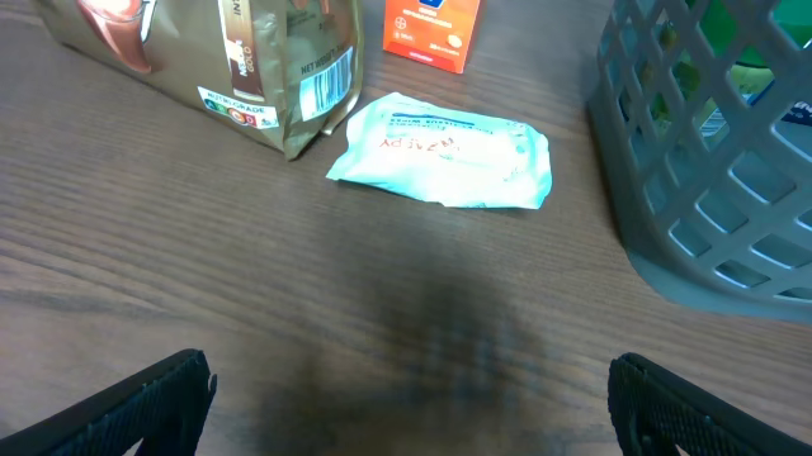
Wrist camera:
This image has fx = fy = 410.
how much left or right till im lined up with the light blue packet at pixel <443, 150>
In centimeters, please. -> It comes to 2.0 cm to the right.
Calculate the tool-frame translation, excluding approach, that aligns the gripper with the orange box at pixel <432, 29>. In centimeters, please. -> It's 1.7 cm to the right and 7.1 cm up in the gripper's frame.
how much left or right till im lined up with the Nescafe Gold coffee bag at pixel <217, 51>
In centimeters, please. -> It comes to 9.5 cm to the left.
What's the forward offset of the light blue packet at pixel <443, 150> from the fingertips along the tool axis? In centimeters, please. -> 15.9 cm along the approach axis.
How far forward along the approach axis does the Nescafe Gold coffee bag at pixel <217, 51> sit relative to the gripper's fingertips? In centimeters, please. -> Looks like 15.1 cm.
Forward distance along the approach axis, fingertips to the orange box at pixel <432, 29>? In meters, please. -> Approx. 0.267 m.
